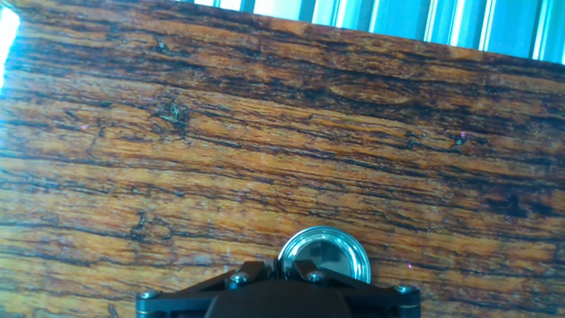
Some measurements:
Determine whether the wooden board at (264,132) is positioned at a distance of less than 200 mm from the camera. no
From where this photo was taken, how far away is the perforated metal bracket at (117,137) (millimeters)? No perforated metal bracket in view, so I can't say.
how far pixel (321,230) from pixel (480,221)
(Unit: millimeters) About 116 mm, straight-line.
